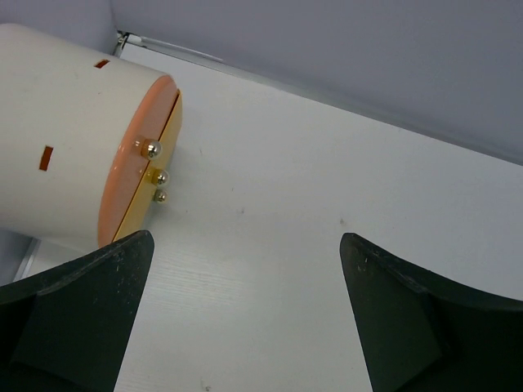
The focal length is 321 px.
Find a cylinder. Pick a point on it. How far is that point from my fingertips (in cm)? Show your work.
Where the fingertips would meet: pixel (246, 237), depth ~ 14.9 cm
Cylinder: pixel (65, 139), depth ~ 27.4 cm
Forward = object depth - fingertip depth = 27.4 - 14.9 = 12.5 cm
Right of the fingertips ~ -16.1 cm
Down from the fingertips ~ -7.0 cm
Straight-line distance = sqrt(forward**2 + right**2 + down**2) = sqrt(12.5**2 + (-16.1)**2 + (-7.0)**2) = 21.6 cm
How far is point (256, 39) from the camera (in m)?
0.639
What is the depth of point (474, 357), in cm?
6.0
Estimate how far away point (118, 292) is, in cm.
11.4
